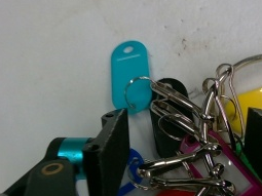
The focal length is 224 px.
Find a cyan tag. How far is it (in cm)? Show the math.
Position in the image: (126, 74)
Edges: (111, 76), (148, 76)
Span in the image = 148 - 111 = 37 px
True span ≈ 2.1 cm
Distance = focal length * true span / span in the image = 224 * 2.1 / 37 = 12.7 cm
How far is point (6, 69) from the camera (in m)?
0.136
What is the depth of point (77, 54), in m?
0.136
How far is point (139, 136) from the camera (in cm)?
11.8
